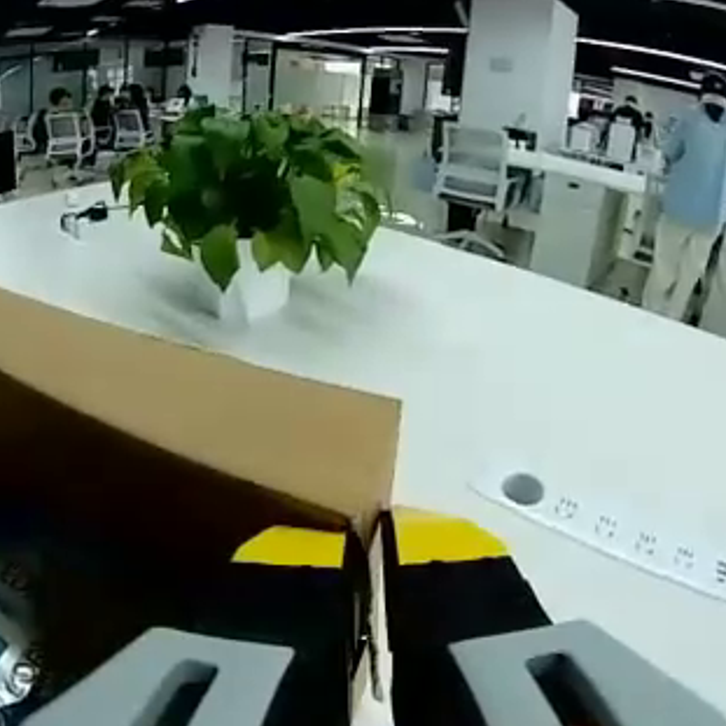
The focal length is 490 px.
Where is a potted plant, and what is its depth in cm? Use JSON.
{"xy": [260, 192], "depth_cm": 56.4}
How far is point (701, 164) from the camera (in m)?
1.961
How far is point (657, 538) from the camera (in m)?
0.345
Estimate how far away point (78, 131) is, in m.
4.795
